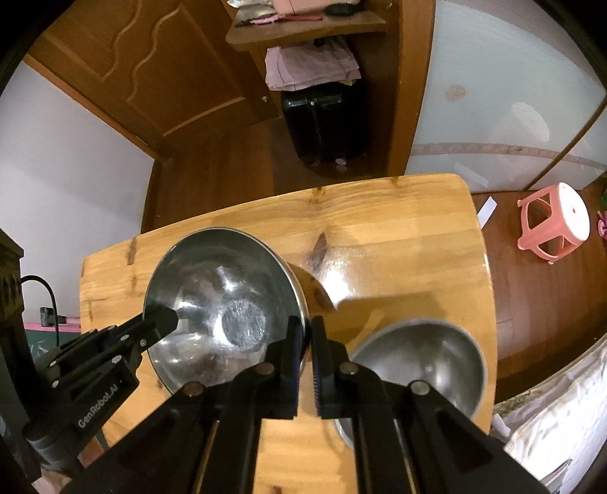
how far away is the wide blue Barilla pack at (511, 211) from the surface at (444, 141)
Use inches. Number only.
Not visible.
How far from the table at (398, 236) is the surface at (138, 421)? Use inches. Number only.
17.2
Give me the depth of the surface at (217, 306). Use inches. Number only.
6.2
Length of the straight line joining the surface at (294, 320) and the surface at (119, 206)? Use inches. Number only.
50.7
Distance, the black suitcase at (323, 122) to the surface at (369, 355)? Use inches. Number only.
28.3
